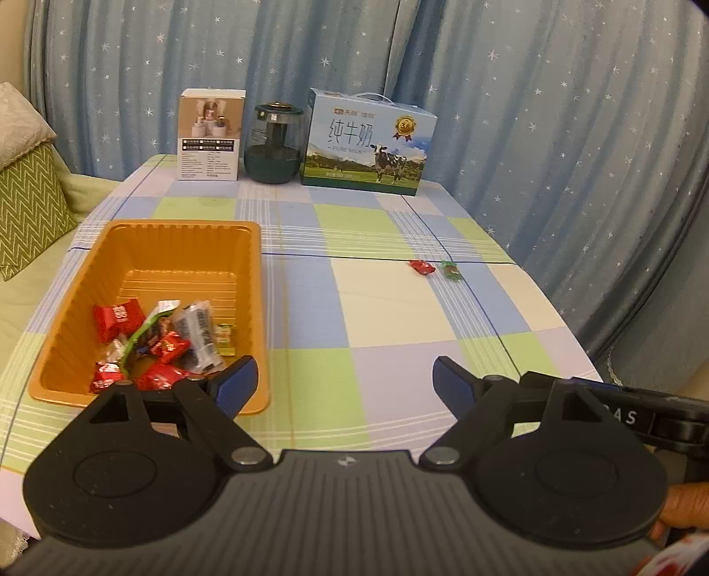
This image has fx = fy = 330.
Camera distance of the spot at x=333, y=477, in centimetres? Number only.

5.4

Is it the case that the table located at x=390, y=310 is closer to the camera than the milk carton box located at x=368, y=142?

yes

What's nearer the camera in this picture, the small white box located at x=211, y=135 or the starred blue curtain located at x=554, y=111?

small white box

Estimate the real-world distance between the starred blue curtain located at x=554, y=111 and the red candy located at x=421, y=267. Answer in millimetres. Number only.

727

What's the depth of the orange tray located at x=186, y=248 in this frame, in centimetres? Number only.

39.6

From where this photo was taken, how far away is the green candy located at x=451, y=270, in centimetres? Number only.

52.0

